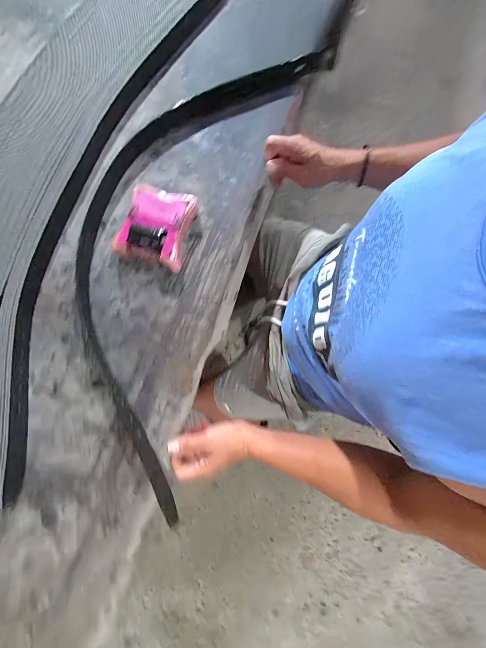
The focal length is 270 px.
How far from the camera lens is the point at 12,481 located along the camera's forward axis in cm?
36.9

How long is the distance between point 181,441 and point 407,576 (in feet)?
4.194

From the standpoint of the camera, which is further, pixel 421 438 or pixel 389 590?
pixel 389 590

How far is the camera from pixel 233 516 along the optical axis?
1104mm

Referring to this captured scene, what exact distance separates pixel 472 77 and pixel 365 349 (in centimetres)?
203.3

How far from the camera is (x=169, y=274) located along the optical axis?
0.443 meters

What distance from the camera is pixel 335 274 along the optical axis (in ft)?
1.099

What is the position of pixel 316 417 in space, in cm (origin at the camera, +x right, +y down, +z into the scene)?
(13.8, 17.5, 51.4)

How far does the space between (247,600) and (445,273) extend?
54.68 inches

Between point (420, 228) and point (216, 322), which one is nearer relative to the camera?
point (420, 228)

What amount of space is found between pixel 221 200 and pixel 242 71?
1.761ft

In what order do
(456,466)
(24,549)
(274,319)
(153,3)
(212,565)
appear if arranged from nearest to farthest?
1. (456,466)
2. (24,549)
3. (274,319)
4. (153,3)
5. (212,565)

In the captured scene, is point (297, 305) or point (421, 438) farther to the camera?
point (297, 305)

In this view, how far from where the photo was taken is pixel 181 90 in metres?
0.591

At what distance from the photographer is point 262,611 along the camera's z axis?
1051 millimetres

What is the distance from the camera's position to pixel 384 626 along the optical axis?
1.033 meters

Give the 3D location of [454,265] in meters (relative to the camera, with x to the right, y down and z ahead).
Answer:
(0.146, -0.040, 0.190)

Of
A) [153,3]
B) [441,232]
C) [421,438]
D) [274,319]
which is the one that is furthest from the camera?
[153,3]

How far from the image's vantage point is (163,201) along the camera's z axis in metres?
0.440

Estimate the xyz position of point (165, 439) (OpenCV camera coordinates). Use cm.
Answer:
(-11.3, 16.9, 40.1)

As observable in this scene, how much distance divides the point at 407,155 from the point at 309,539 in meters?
1.313

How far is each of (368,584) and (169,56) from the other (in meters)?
1.739

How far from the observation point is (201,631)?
1024 mm
